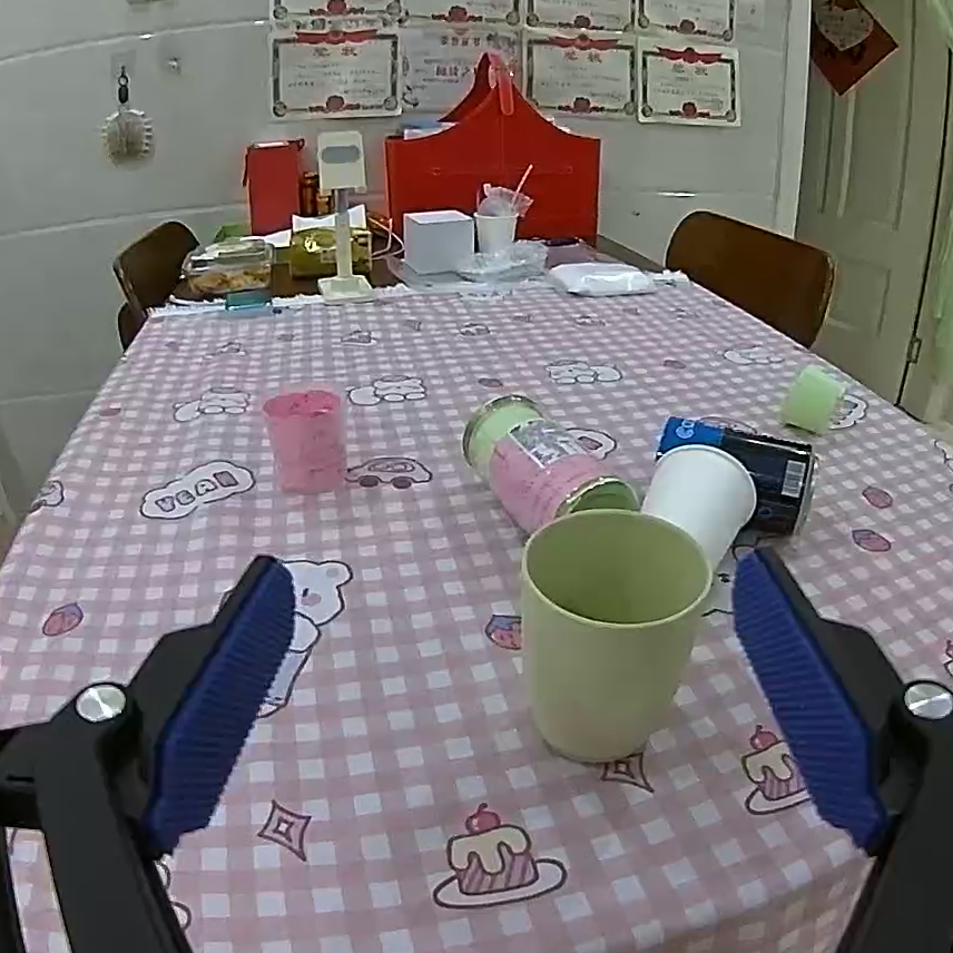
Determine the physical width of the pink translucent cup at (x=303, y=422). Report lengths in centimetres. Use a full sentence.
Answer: Width-wise, the pink translucent cup at (x=303, y=422) comes in at 5.6 cm.
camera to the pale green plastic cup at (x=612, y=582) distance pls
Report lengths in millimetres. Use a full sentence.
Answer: The range from the camera to the pale green plastic cup at (x=612, y=582) is 316 mm.
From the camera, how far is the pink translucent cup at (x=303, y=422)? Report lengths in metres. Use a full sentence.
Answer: The range from the camera to the pink translucent cup at (x=303, y=422) is 0.469 m.
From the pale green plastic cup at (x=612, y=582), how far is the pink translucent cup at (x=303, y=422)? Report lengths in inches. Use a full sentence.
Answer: In the real scene, the pale green plastic cup at (x=612, y=582) and the pink translucent cup at (x=303, y=422) are separated by 10.1 in, point to point.
